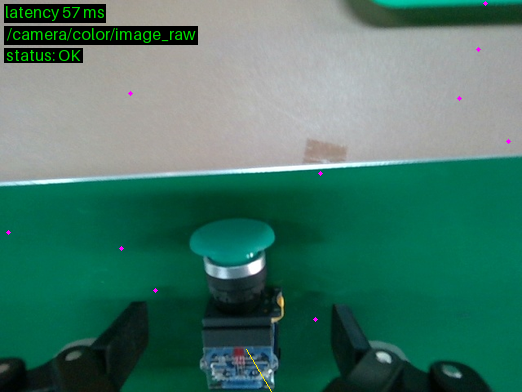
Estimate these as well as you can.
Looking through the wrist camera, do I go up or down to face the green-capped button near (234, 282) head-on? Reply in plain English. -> Up, toward the green-capped button near (234, 282).
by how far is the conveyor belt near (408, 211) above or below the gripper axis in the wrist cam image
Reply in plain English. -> Around 2.1 in up, I think.
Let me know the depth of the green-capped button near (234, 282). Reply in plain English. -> Roughly 5.5 in from the viewpoint.
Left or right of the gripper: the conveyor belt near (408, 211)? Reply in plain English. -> Should be right.
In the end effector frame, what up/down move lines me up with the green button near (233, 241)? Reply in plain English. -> Nudge it 1.6 in up.
